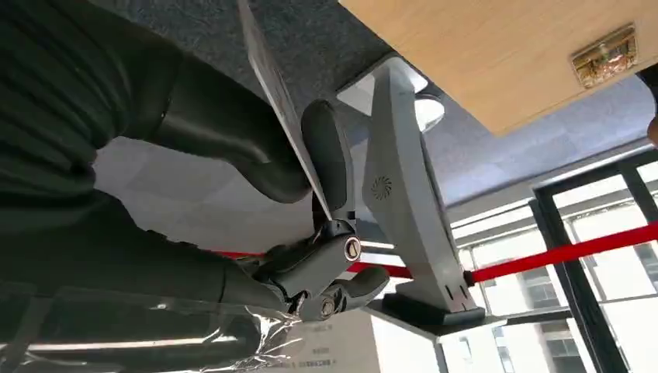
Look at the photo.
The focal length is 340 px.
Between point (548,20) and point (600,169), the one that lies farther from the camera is point (600,169).
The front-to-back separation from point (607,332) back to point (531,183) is 1.9 ft.
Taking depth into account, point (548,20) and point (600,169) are 10.6 ft apart.
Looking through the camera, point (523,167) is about 9.0 ft away.
